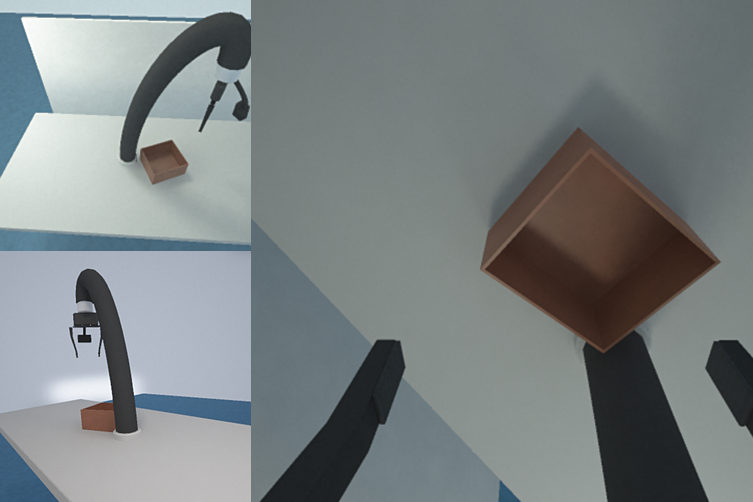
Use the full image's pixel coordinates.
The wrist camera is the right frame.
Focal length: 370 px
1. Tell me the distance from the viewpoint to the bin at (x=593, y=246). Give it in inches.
Around 15.3 inches
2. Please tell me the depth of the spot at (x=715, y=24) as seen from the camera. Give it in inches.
Around 11.4 inches
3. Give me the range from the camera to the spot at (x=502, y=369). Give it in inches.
Around 19.2 inches
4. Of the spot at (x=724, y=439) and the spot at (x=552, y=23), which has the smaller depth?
The spot at (x=552, y=23)
